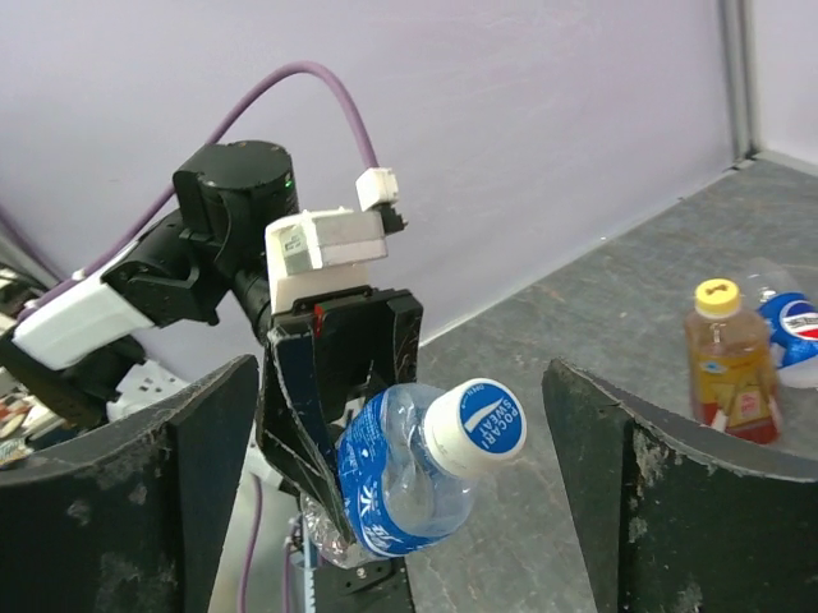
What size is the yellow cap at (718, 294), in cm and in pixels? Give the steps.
True span ≈ 3.1 cm
Edges: (718, 279), (718, 317)
Span in the image = 317 − 279 = 38 px
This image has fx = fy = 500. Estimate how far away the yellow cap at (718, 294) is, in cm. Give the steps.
Depth = focal length × true span / span in the image = 500 × 3.1 / 38 = 40.8 cm
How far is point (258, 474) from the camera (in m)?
0.540
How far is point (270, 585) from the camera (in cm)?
61.5
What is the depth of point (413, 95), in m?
0.678
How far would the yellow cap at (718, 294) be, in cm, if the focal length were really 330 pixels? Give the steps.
Depth = focal length × true span / span in the image = 330 × 3.1 / 38 = 26.9 cm
